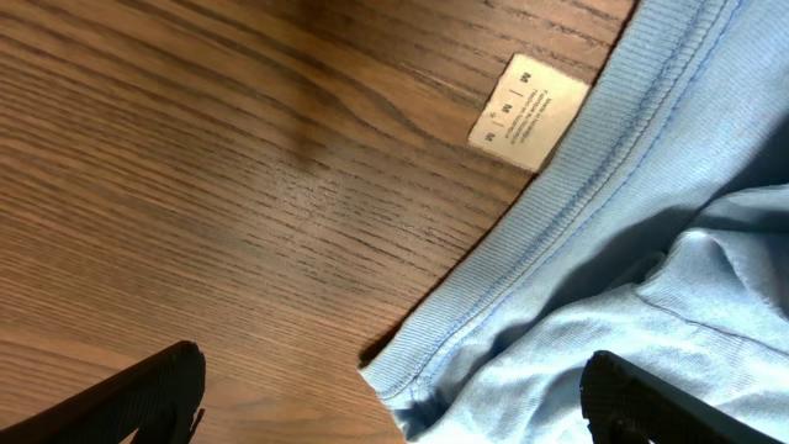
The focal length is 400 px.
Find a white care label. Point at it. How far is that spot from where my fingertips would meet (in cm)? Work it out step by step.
Where the fingertips would meet: pixel (392, 365), depth: about 9.5 cm
White care label: pixel (538, 96), depth: about 10.4 cm
Forward = object depth - fingertip depth = 10.4 - 9.5 = 0.9 cm
Right of the fingertips: about 3.8 cm
Down from the fingertips: about -6.7 cm
Total distance = sqrt(forward^2 + right^2 + down^2) = sqrt(0.9^2 + 3.8^2 + (-6.7)^2) = 7.8 cm
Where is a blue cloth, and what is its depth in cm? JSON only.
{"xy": [629, 264], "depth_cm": 12.9}
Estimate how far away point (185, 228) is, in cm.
13.5
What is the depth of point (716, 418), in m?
0.06
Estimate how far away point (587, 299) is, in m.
0.14
